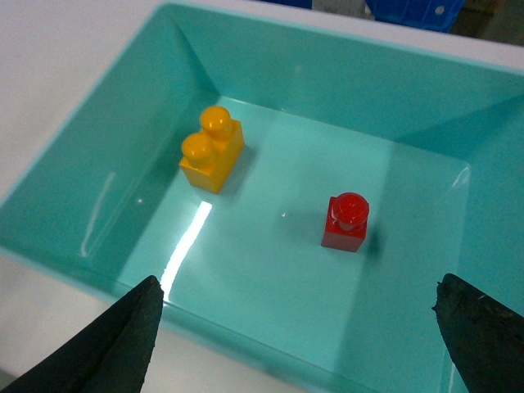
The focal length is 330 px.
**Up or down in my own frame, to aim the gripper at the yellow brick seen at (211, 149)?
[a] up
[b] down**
b

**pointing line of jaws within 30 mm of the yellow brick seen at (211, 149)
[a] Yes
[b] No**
b

